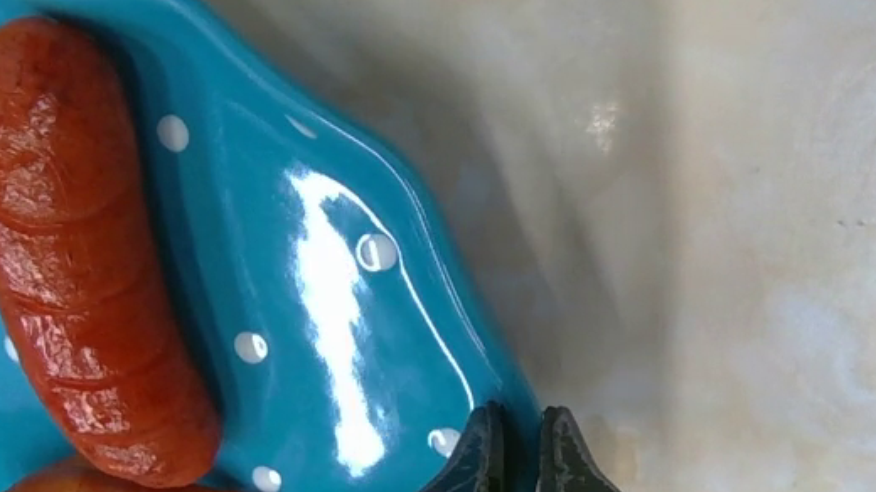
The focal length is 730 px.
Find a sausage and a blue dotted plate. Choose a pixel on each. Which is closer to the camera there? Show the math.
Sausage: pixel (49, 147), depth ≈ 12.7 cm
Blue dotted plate: pixel (346, 344), depth ≈ 15.3 cm
Depths: 12.7 < 15.3
Answer: sausage
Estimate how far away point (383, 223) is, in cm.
14.0
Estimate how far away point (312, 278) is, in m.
0.149
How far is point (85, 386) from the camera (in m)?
0.142
